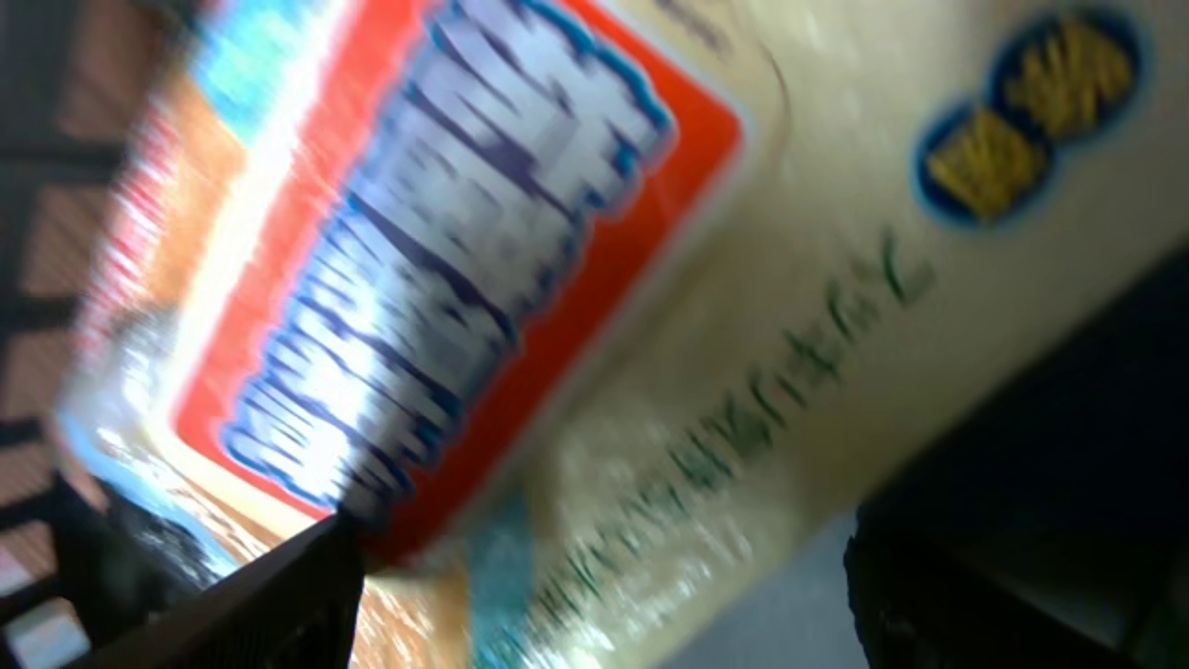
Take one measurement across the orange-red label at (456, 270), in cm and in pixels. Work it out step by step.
Real size ≈ 4.0 cm
Opposite edges: (302, 157), (577, 360)
Size in the image = √((577 − 302)² + (360 − 157)²) = 342 px
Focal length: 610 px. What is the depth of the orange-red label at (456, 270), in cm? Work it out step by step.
Depth = focal length × real size ÷ size in the image = 610 × 4.0 ÷ 342 = 7.1 cm
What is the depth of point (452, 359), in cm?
7.8
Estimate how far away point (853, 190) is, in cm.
6.1
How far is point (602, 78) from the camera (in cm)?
6.2
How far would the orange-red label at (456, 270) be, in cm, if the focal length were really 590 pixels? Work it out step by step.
Depth = focal length × real size ÷ size in the image = 590 × 4.0 ÷ 342 = 6.9 cm
